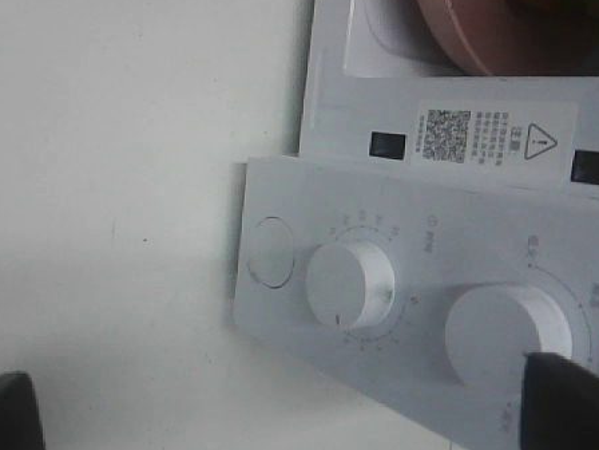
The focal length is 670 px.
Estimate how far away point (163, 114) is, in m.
0.326
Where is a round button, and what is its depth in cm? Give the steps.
Location: (272, 251)
Edges: (270, 217), (270, 288)
Apparent size = 288 - 217 = 71 px
True size: about 3.4 cm
Depth = focal length * true size / apparent size = 670 * 3.4 / 71 = 32.1 cm
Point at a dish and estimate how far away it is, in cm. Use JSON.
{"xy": [452, 6], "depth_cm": 32.0}
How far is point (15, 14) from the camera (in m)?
0.273
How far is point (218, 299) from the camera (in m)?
0.373
